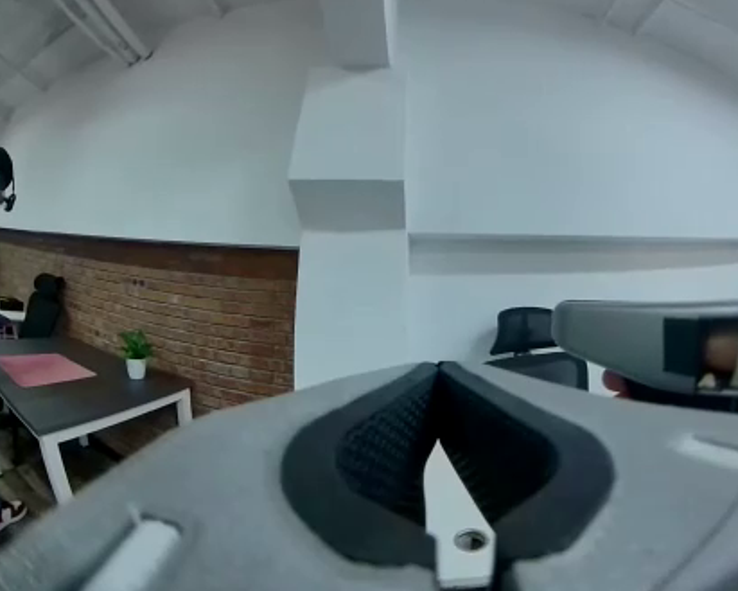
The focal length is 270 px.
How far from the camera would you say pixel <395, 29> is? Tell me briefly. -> I'd estimate 892 mm.
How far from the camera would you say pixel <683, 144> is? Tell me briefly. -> I'd estimate 721 mm.
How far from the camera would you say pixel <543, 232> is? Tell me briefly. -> I'd estimate 908 mm.
